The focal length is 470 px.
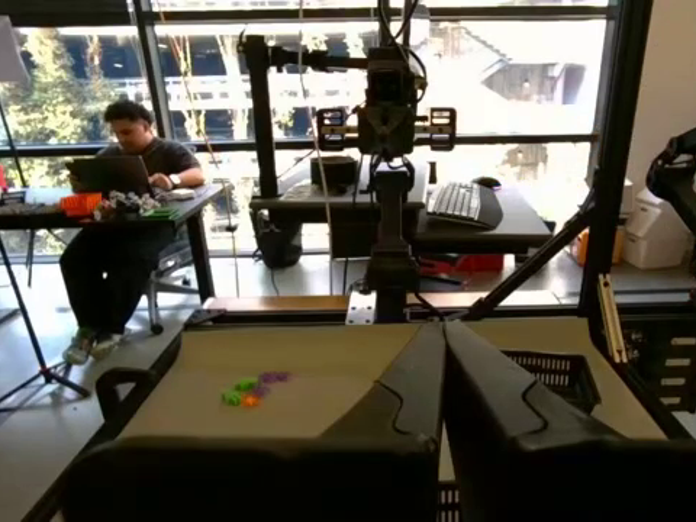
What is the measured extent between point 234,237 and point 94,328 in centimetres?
95.1

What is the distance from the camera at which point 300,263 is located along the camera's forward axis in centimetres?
294.4

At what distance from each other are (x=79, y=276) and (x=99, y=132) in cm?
109.8

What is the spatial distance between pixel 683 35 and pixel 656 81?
0.254 metres

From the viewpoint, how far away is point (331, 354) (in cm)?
76.1

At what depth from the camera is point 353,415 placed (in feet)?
0.215

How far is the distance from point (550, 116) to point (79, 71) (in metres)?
2.709

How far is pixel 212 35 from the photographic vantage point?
2.648 m

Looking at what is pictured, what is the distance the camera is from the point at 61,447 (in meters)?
1.734

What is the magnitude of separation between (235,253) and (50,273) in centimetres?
121.1

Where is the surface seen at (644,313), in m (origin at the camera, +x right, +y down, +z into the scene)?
(0.504, 0.090, 0.746)

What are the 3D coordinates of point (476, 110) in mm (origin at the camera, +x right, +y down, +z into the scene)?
(759, -884, 2706)

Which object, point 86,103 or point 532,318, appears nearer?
point 532,318

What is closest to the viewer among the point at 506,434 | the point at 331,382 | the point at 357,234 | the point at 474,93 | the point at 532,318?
the point at 506,434

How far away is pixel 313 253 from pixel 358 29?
1349 mm

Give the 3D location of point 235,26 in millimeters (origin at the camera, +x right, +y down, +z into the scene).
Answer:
(-606, -1279, 2633)

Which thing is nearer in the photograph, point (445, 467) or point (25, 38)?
point (445, 467)

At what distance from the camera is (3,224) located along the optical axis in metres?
1.840

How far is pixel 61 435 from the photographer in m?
1.789

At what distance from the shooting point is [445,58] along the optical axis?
261.7 centimetres

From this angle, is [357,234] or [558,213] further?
[558,213]

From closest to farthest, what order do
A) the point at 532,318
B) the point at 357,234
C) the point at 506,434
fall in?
the point at 506,434 < the point at 532,318 < the point at 357,234

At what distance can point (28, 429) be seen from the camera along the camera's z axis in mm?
1832
